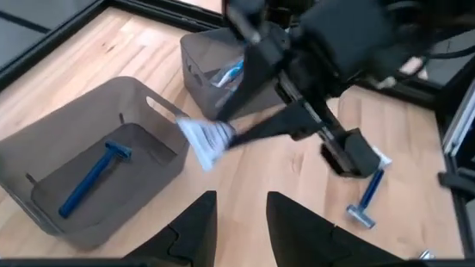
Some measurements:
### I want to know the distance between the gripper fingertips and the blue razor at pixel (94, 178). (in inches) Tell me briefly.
I'd put it at 11.6 inches.

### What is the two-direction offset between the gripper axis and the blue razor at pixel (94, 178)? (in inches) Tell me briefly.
Go 6.6 inches left and 3.5 inches down.

